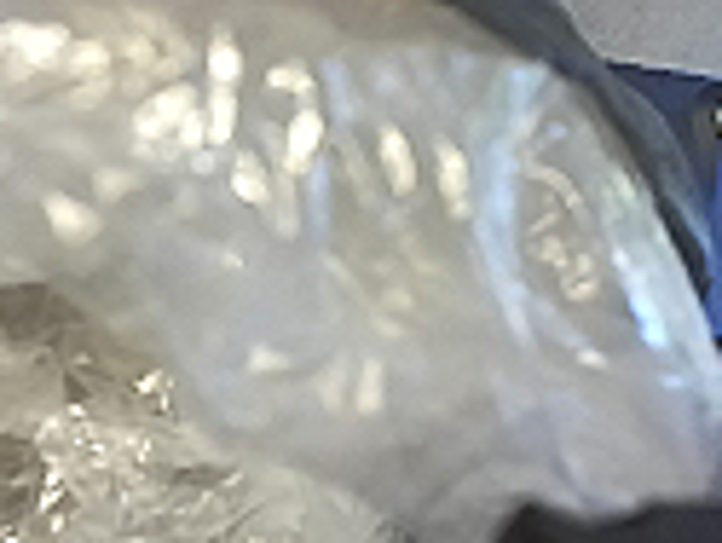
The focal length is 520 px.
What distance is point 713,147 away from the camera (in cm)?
56.7

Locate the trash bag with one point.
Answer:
[349, 291]

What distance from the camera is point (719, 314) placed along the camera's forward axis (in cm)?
54.2

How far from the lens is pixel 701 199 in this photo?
52.4 centimetres

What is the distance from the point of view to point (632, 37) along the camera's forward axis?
82.7 cm
